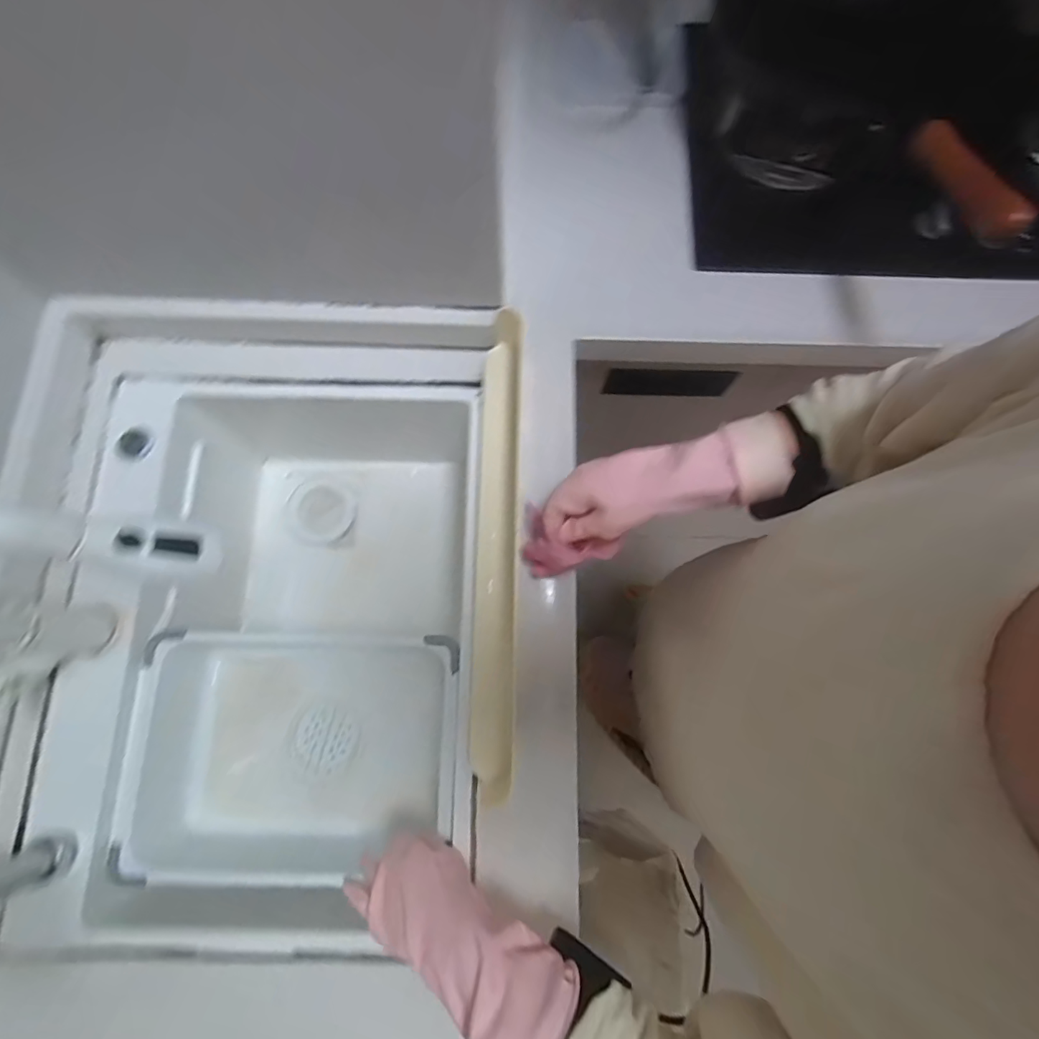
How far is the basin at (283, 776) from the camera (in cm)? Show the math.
Opposite edges: (121, 763), (453, 763)
Physical size ~ 39.4 cm
Size in pixels = 453 - 121 = 332 px
Focal length ~ 500 px
Distance = focal length * physical size / size in pixels = 500 * 39.4 / 332 = 59.3 cm
